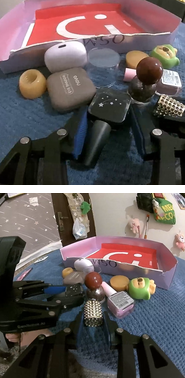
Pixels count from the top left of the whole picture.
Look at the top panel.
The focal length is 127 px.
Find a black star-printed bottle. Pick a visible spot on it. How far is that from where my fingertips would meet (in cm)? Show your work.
Where the fingertips would meet: pixel (108, 109), depth ≈ 13.1 cm
Black star-printed bottle: pixel (109, 107), depth ≈ 11.1 cm
Ahead = object depth - fingertip depth = 11.1 - 13.1 = -2.0 cm
Right of the fingertips ≈ 0.1 cm
Down from the fingertips ≈ -0.6 cm
Straight-line distance = √(ahead² + right² + down²) = √((-2.0)² + 0.1² + (-0.6)²) = 2.1 cm
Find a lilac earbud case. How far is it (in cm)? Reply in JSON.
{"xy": [65, 56], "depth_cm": 13.2}
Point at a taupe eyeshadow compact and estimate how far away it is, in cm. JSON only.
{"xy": [70, 89], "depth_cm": 12.3}
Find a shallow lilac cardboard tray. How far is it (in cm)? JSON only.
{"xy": [7, 30], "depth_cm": 15.4}
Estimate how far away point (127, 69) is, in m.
0.158
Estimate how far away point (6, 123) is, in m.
0.098
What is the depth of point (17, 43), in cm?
20.3
